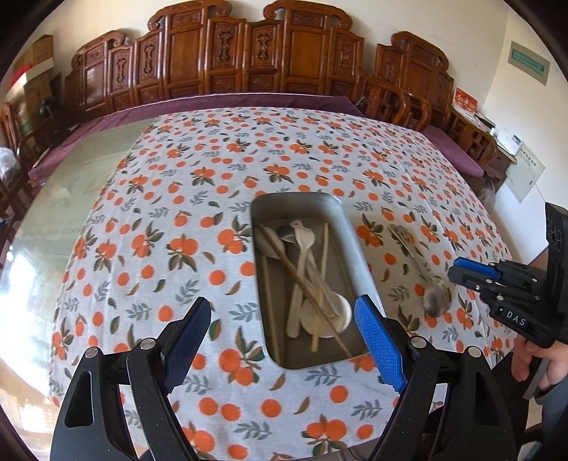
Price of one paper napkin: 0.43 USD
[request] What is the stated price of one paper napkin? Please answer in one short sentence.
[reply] The stated price of one paper napkin is 0.43 USD.
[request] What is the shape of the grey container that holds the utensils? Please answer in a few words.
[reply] Rectangular with rounded corners
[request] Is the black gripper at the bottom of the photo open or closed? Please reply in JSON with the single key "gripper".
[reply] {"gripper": "open"}
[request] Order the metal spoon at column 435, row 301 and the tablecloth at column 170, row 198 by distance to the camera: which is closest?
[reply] the metal spoon
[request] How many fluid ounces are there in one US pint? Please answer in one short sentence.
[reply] There are 16 US fluid ounces in one US pint.
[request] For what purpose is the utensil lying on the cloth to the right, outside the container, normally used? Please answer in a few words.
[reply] Scooping or serving food
